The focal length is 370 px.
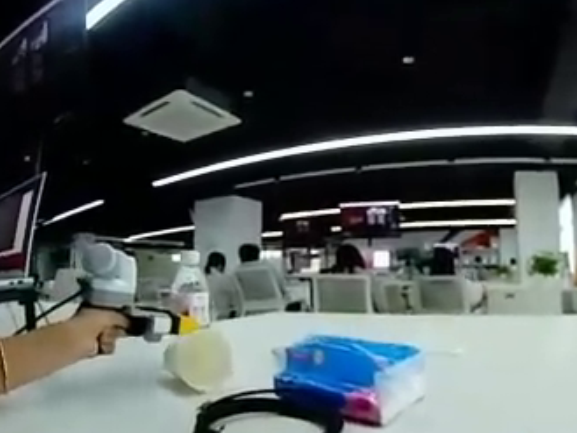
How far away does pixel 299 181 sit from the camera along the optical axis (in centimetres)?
543.1

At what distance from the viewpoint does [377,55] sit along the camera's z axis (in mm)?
2865

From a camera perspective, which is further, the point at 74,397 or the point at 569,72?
the point at 569,72

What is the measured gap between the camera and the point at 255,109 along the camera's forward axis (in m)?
3.81

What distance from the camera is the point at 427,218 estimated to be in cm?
475.8

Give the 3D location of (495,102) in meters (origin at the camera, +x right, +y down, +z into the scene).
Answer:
(2.025, -1.268, 3.260)

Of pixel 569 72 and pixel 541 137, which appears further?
pixel 541 137

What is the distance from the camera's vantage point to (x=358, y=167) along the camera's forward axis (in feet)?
16.46

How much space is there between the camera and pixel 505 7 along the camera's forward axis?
6.656 feet

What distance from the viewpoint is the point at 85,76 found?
2.91m

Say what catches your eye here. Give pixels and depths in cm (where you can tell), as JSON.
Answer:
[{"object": "cable", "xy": [270, 426]}, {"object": "tissue pack", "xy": [351, 374], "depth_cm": 33.2}, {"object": "cup", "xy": [199, 360], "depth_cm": 42.9}]

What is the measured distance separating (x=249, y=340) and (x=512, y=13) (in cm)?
274.9

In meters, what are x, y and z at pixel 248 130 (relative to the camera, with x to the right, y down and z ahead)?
(-0.489, -0.998, 4.213)

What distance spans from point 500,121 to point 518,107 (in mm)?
347

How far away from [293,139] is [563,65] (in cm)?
305.7

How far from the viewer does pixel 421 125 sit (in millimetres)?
3923

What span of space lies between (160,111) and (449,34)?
8.608 ft

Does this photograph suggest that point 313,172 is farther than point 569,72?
Yes
